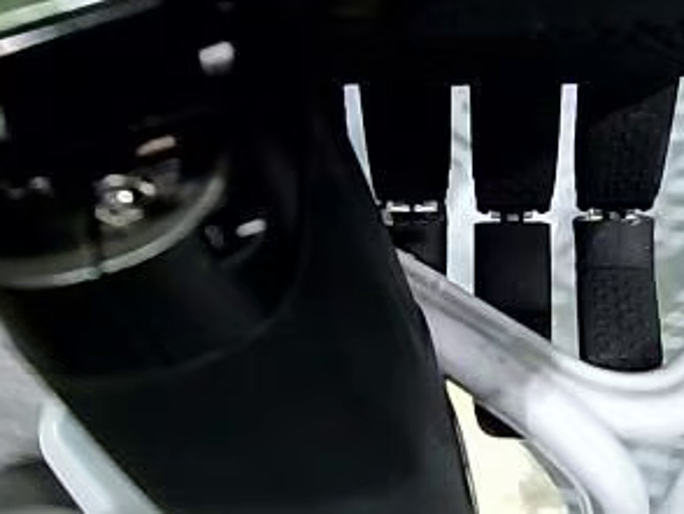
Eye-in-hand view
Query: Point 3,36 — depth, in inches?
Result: 2.2 inches.
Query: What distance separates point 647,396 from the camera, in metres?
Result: That's 0.118 metres.
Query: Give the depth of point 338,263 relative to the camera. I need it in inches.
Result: Estimated at 2.6 inches.
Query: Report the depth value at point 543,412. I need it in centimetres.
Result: I'd estimate 11.1 centimetres.
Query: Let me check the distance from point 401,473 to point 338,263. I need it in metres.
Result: Somewhere around 0.031 metres.
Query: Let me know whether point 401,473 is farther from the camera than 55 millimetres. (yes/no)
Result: Yes.
